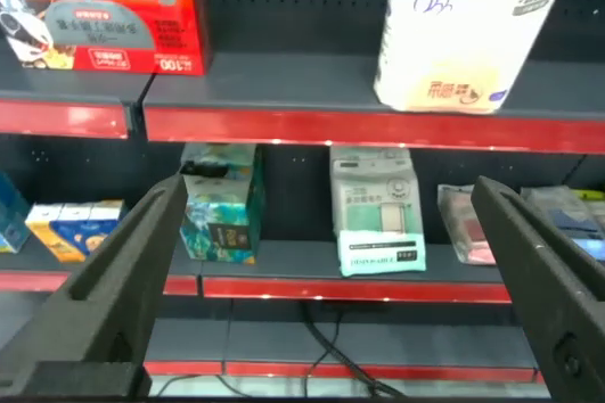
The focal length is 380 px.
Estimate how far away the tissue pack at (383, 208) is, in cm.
75.1
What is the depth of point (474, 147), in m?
0.460
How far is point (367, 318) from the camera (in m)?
1.027
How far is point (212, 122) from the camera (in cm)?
43.6
